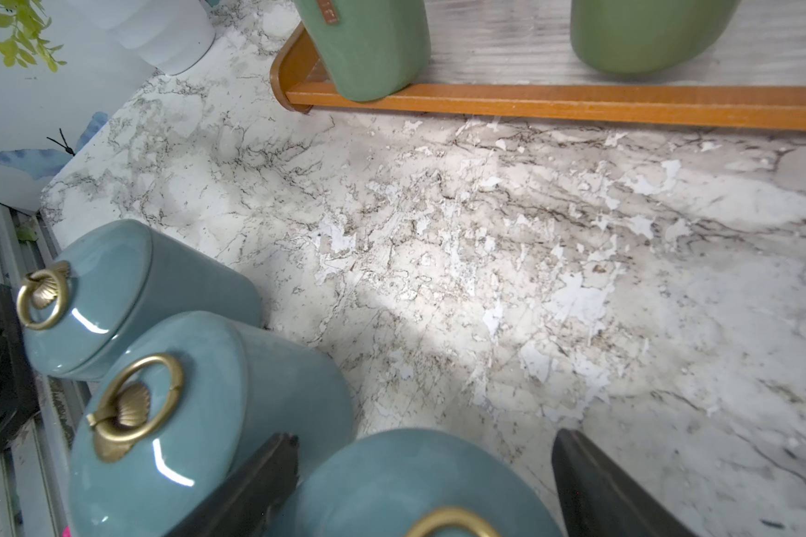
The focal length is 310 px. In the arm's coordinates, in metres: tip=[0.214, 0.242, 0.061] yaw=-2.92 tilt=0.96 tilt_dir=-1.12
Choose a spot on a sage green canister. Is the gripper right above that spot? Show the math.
Sage green canister: pixel (371, 39)
Going straight down, the gripper lands at: (456, 448)
Offset right in the picture ≈ -0.029 m
Offset up in the picture ≈ 0.202 m
Picture right, in the arm's axes = (cos(yaw), sin(yaw)) = (cos(-2.92), sin(-2.92)) = (-0.976, -0.220)
Picture up, in the arm's axes = (-sin(yaw), cos(yaw)) = (0.220, -0.976)
Move = offset right × picture right + offset up × picture up = -0.029 × (-0.976, -0.220) + 0.202 × (0.220, -0.976) = (0.073, -0.191) m
Target = tip + move = (0.214, 0.242) + (0.073, -0.191) = (0.287, 0.051) m
Distance to move = √(0.073² + (-0.191)²) = 0.204 m
Lined up (within 0.02 m)? 0.204 ≥ 0.02, so no
